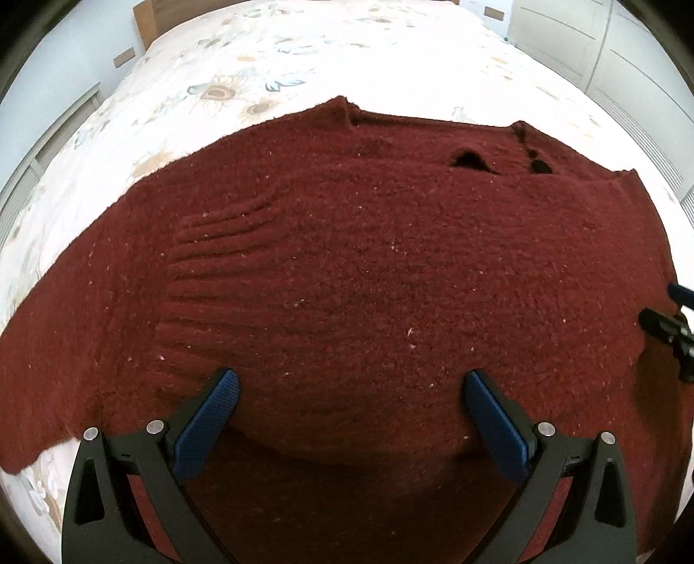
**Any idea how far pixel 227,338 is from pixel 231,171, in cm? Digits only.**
9.3

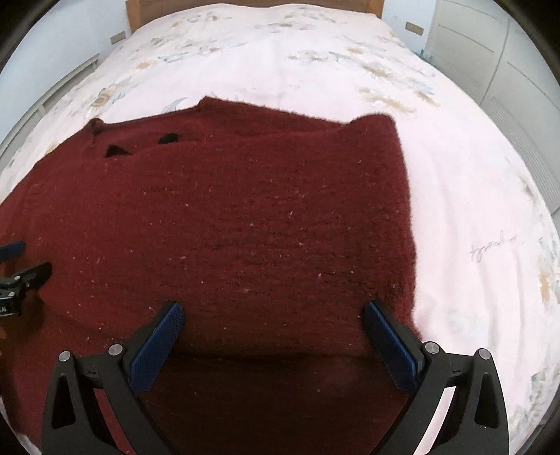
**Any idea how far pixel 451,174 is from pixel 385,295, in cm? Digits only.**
16.4

